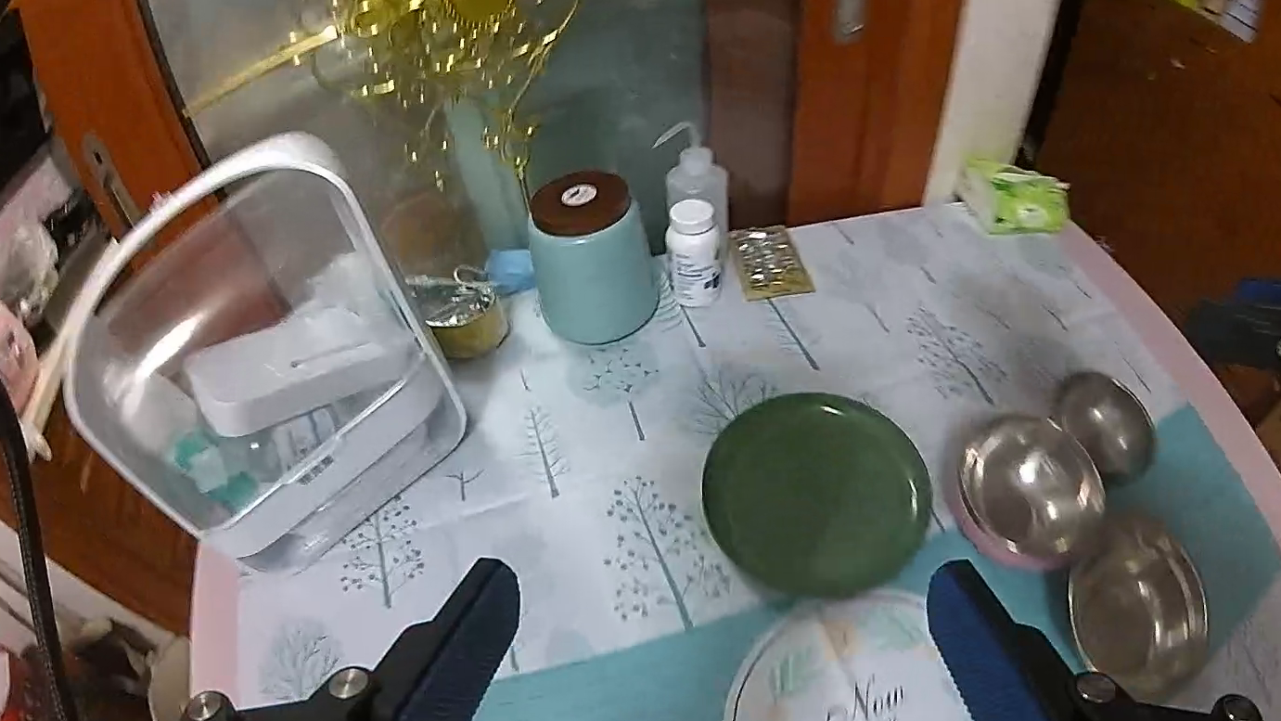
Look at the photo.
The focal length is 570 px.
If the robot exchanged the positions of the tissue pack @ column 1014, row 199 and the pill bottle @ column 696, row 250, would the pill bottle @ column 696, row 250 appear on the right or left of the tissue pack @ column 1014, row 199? right
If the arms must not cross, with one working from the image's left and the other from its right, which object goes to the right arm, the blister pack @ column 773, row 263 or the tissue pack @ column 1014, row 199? the tissue pack
